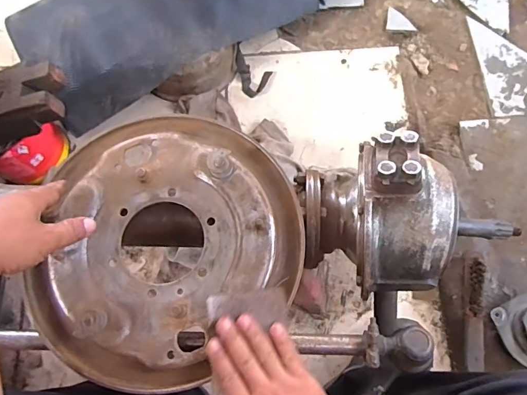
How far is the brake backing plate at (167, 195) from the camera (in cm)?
45.7
